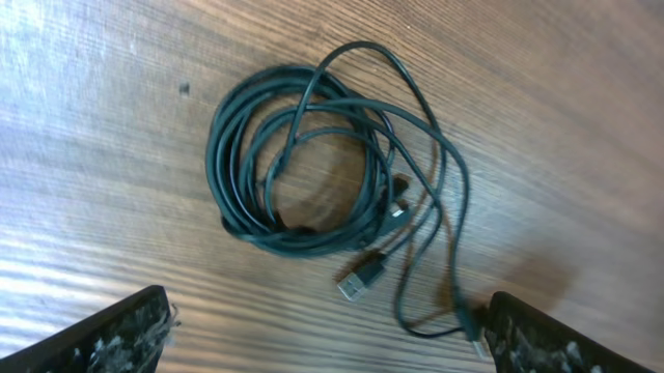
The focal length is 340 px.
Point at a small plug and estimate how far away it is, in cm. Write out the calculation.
Pixel: (367, 270)
Edge pixels: (344, 295), (383, 255)
Span in the image = sqrt((383 - 344)^2 + (295 - 255)^2) = 56 px
Real span ≈ 3.5 cm
Distance = focal length * real span / span in the image = 340 * 3.5 / 56 = 21.2 cm
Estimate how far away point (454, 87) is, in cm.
21.2
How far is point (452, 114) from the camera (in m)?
0.215
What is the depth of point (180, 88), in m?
0.162
